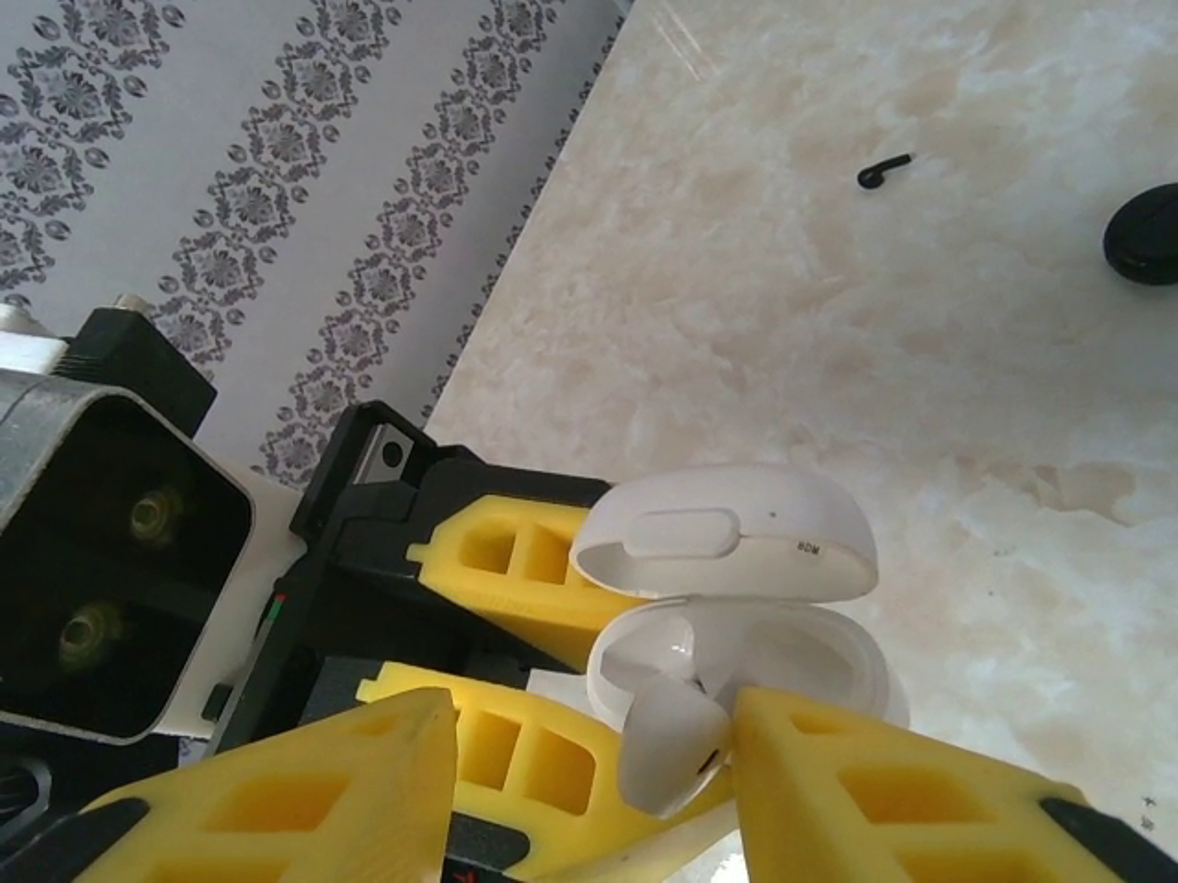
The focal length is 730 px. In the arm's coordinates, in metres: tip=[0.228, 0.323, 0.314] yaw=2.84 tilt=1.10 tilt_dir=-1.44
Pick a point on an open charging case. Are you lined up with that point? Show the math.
Open charging case: pixel (808, 665)
Spot straight below the gripper: (630, 728)
Offset right in the picture ≈ 0.020 m
Offset up in the picture ≈ 0.008 m
Picture right, in the arm's axes = (cos(yaw), sin(yaw)) = (cos(2.84), sin(2.84)) = (-0.955, 0.297)
Picture up, in the arm's axes = (-sin(yaw), cos(yaw)) = (-0.297, -0.955)
Move = offset right × picture right + offset up × picture up = 0.020 × (-0.955, 0.297) + 0.008 × (-0.297, -0.955) = (-0.021, -0.002) m
New position = tip + move = (0.228, 0.323) + (-0.021, -0.002) = (0.207, 0.321) m
Length of the move = √((-0.021)² + (-0.002)²) = 0.021 m
Lined up (within 0.02 m)? 0.021 ≥ 0.02, so no
